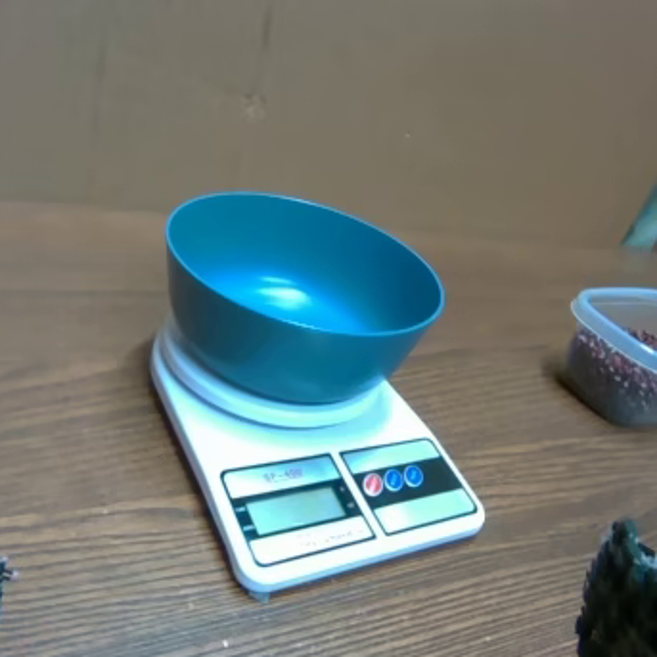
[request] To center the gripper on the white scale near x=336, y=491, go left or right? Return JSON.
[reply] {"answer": "right"}
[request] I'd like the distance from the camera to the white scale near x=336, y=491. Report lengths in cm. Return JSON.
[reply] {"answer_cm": 32.9}
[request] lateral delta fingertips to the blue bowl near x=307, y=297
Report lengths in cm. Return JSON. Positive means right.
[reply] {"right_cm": 0.3}
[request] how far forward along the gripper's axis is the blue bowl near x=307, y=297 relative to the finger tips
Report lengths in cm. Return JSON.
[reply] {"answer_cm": 34.6}
